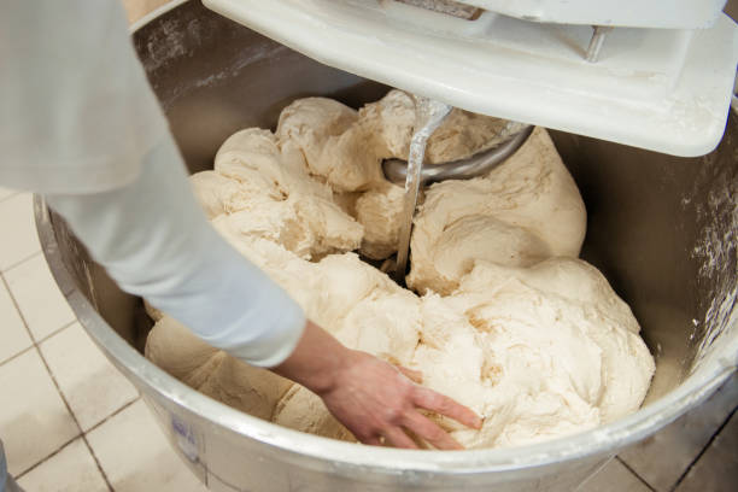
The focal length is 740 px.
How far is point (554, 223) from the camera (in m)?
1.01
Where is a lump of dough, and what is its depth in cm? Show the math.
Position in the image: (461, 265)
Opposite edges: (193, 186), (652, 363)
Apparent size = sqrt((652 - 193)^2 + (363 - 186)^2) = 492 px
Real size: about 62.0 cm
Distance from the camera = focal length * real size / apparent size = 740 * 62.0 / 492 = 93.3 cm
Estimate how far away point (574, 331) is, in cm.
85.7
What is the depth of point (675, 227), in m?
0.93
